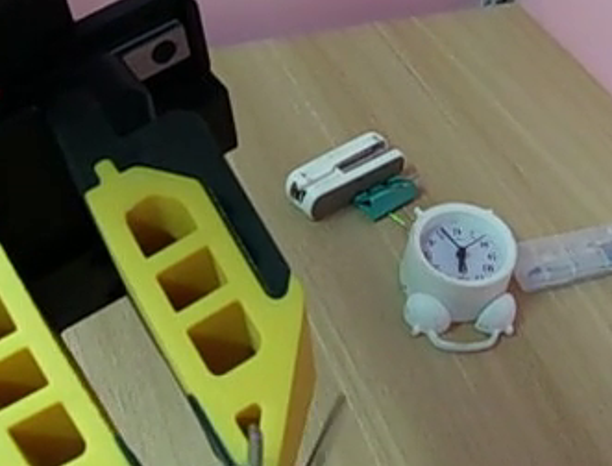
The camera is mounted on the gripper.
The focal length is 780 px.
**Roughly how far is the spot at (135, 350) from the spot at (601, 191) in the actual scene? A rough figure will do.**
approximately 44 cm

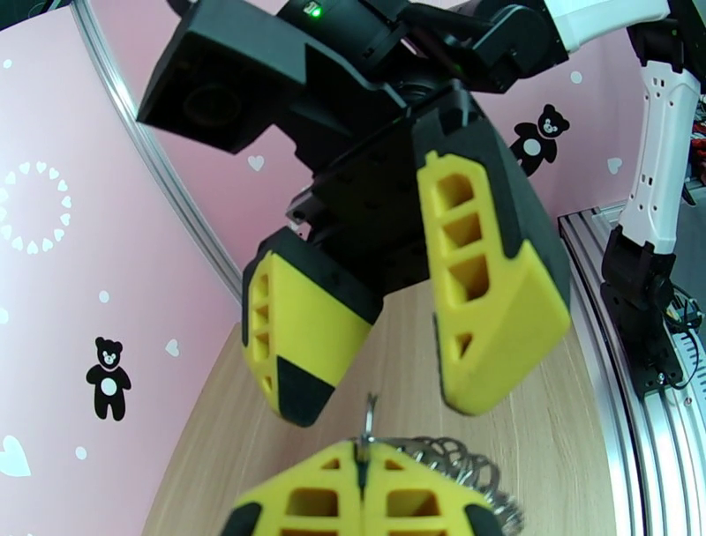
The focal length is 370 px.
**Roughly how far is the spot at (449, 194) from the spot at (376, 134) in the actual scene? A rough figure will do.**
approximately 5 cm

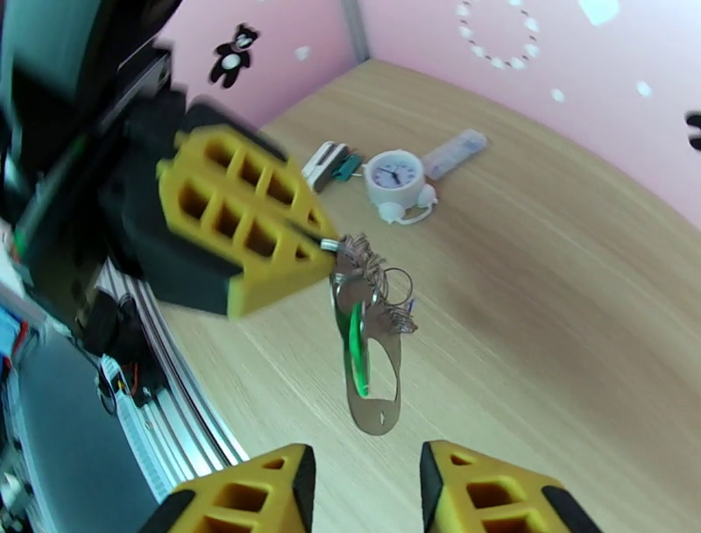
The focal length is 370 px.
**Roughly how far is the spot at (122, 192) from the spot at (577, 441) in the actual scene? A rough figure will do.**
approximately 44 cm

